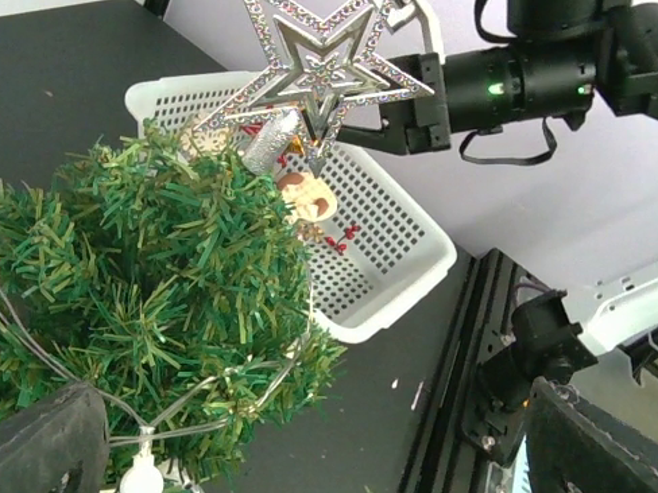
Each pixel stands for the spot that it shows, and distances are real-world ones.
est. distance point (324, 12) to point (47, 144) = 18.8 in.
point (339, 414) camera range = 20.9 in.
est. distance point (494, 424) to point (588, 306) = 6.8 in.
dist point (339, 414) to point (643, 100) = 14.8 in.
